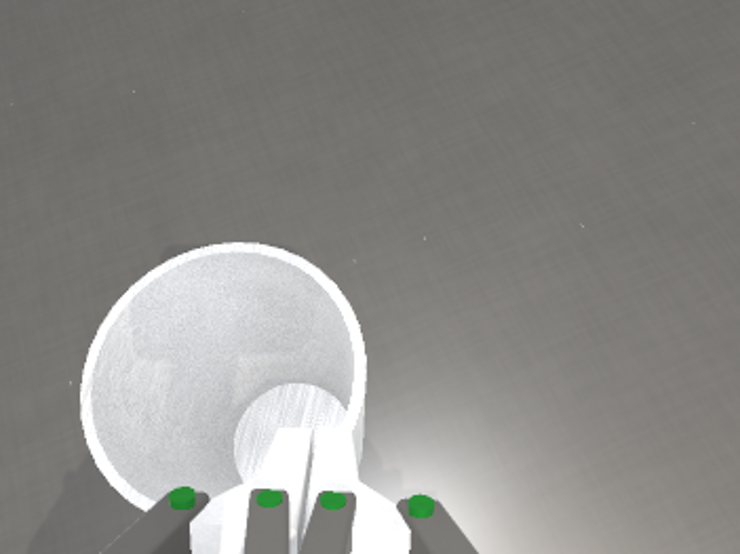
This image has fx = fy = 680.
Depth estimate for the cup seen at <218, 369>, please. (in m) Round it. The cup seen at <218, 369> sits about 0.25 m away.
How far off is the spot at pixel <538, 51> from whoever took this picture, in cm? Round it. The spot at pixel <538, 51> sits about 34 cm away.
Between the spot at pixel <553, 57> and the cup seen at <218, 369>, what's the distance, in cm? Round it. Straight line: 23 cm.
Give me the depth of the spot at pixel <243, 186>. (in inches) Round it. The depth is 13 in.
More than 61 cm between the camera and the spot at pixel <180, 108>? No
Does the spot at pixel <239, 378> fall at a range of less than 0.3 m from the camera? Yes
